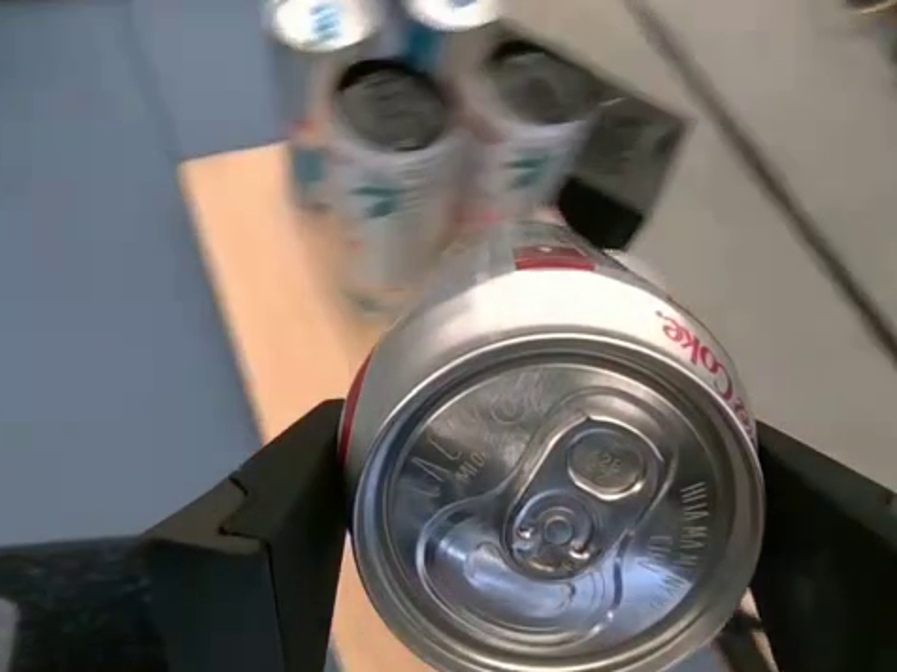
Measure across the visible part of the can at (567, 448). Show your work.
True size ≈ 5.6 cm
Edge pixels: (340, 448), (754, 448)
Apparent size = 754 − 340 = 414 px
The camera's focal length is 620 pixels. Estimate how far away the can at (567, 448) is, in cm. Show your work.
Depth = focal length × true size / apparent size = 620 × 5.6 / 414 = 8.4 cm
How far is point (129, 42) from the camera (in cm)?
50.1
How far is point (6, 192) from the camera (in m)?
0.422
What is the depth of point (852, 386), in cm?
161.8
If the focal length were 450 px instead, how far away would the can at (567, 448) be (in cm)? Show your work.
Depth = focal length × true size / apparent size = 450 × 5.6 / 414 = 6.1 cm
